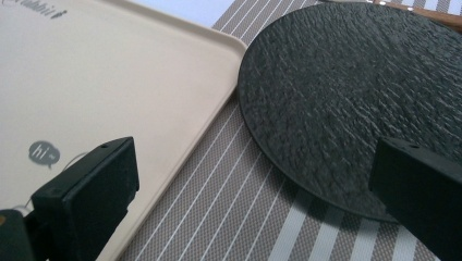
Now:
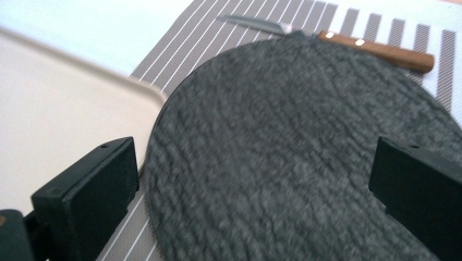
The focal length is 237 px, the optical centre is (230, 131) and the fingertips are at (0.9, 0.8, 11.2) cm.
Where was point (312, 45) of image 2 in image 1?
[369, 7]
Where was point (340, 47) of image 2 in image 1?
[394, 10]
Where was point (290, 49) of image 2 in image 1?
[350, 10]
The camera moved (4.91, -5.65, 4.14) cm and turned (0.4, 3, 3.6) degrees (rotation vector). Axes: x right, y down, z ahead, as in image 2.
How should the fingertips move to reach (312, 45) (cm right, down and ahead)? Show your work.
Match in image 1: (369, 7)
Lens distortion: small
Corrected for the turn = (369, 7) rotated by (-0.4, -3, -3.6) degrees = (345, 5)
Parallax in y = 5 - 45 = -40 px
Pixels from centre = 5 - 131 = -126 px
Depth = (focal length * move down - pixels from centre * move ahead) / parallax = (237 * (-5.65) - (-126) * 4.14) / (-40) = (-1339.05 - (-521.64)) / (-40) = -817.41 / (-40) = 20.4 cm
Right of the camera = (x - centre x) * depth / focal length = (312 - 230) * 20.4 / 237 = 7.1 cm
Down from the camera = (y - centre y) * depth / focal length = (45 - 131) * 20.4 / 237 = -7.4 cm
Offset = (right, down, depth) - fingertips = (7.1, -7.4, 20.4) - (0.9, 0.8, 11.2) = (6.2, -8.2, 9.2) cm
Between the fingers? no
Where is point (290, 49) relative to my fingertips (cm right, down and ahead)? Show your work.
Match in image 1: (350, 10)
Lens distortion: small
Corrected for the turn = (350, 10) rotated by (-0.4, -3, -3.6) degrees = (327, 8)
Parallax in y = 8 - 49 = -41 px
Pixels from centre = 8 - 131 = -123 px
Depth = (focal length * move down - pixels from centre * move ahead) / parallax = (237 * (-5.65) - (-123) * 4.14) / (-41) = (-1339.05 - (-509.22)) / (-41) = -829.83 / (-41) = 20.2 cm
Right of the camera = (x - centre x) * depth / focal length = (290 - 230) * 20.2 / 237 = 5.1 cm
Down from the camera = (y - centre y) * depth / focal length = (49 - 131) * 20.2 / 237 = -7.0 cm
Offset = (right, down, depth) - fingertips = (5.1, -7.0, 20.2) - (0.9, 0.8, 11.2) = (4.2, -7.8, 9.0) cm
Between the fingers? no
